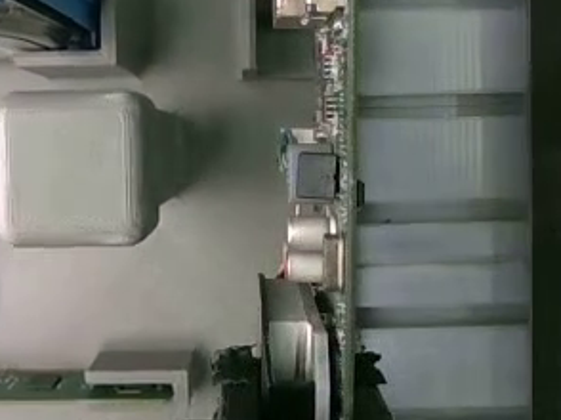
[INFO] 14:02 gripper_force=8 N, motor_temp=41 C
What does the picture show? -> A circuit board seen edge-on above a grey surface, with a pale rounded block to the left and a grey ridged panel to the right.
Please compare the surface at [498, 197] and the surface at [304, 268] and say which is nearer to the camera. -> the surface at [304, 268]
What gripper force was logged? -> The logged gripper force was 8 N.
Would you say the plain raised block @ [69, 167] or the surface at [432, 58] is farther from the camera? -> the surface at [432, 58]
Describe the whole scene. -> A circuit board with metallic components runs upright through the view, with dark, ragged-edged pieces around its lower end. To the left is a grey surface with a rounded pale block and part of a green board at the lower edge. To the right is a grey panel divided by darker horizontal bands.
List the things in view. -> There is a circuit board with components, a pale rounded block, part of a green board, a grey banded panel, and some dark ragged-edged pieces.
